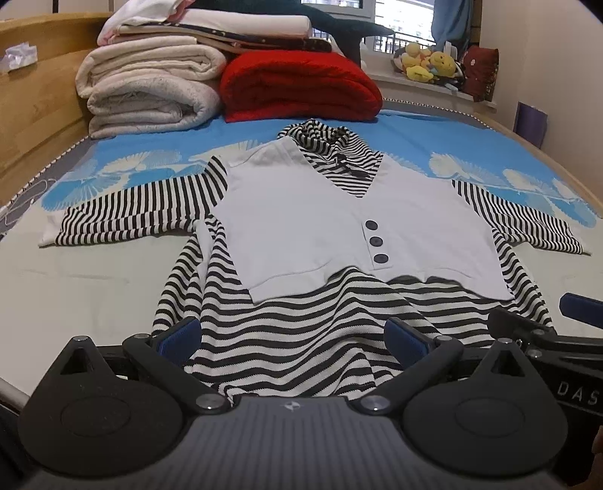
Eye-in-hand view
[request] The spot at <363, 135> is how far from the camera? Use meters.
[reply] approx. 0.808 meters
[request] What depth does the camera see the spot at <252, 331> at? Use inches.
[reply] approx. 10.6 inches
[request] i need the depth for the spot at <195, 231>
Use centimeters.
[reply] approx. 38.8 centimeters
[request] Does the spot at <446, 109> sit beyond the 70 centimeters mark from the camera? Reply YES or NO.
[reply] YES
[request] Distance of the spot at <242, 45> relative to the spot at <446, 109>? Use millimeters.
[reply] approx. 1174 millimeters
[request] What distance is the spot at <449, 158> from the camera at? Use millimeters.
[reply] approx. 700 millimeters
